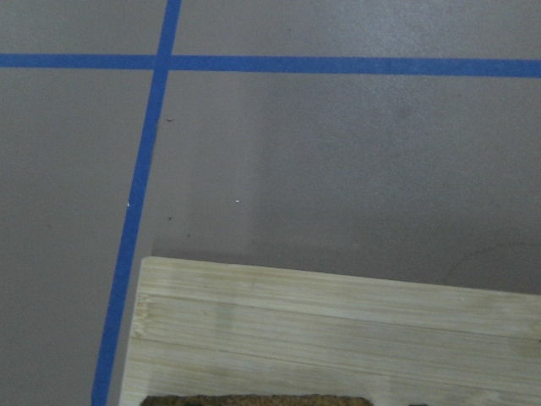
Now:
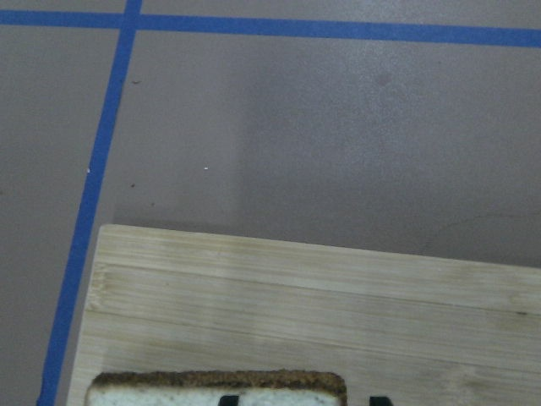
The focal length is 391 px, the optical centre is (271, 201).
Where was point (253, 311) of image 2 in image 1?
[286, 339]
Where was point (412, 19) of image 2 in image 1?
[431, 53]
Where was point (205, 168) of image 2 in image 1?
[236, 201]
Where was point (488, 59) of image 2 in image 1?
[506, 91]
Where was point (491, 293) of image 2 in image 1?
[513, 323]
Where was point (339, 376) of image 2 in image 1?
[369, 401]
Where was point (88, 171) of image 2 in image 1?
[128, 205]
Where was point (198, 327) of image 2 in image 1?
[235, 354]
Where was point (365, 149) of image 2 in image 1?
[388, 180]
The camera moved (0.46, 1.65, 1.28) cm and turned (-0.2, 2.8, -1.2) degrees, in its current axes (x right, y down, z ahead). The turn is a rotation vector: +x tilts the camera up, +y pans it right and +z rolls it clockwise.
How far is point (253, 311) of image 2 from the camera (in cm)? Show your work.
Same point in image 1: (286, 339)
Lens distortion: small
Without the rotation = (286, 339) rotated by (0.2, -2.8, 1.2) degrees = (264, 337)
Shift in y = 337 − 311 = 26 px
Pixels from centre = 337 − 201 = 136 px
Depth = (focal length × move down − pixels from centre × move ahead) / shift = (391 × 1.65 − 136 × 1.28) / 26 = (645.15 − 174.08) / 26 = 471.07 / 26 = 18.1 cm
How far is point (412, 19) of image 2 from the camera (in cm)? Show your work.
Same point in image 1: (431, 53)
Lens distortion: small
Without the rotation = (431, 53) rotated by (0.2, -2.8, 1.2) degrees = (412, 57)
Shift in y = 57 − 19 = 38 px
Pixels from centre = 57 − 201 = -144 px
Depth = (focal length × move down − pixels from centre × move ahead) / shift = (391 × 1.65 − (-144) × 1.28) / 38 = (645.15 − (-184.32)) / 38 = 829.47 / 38 = 21.8 cm
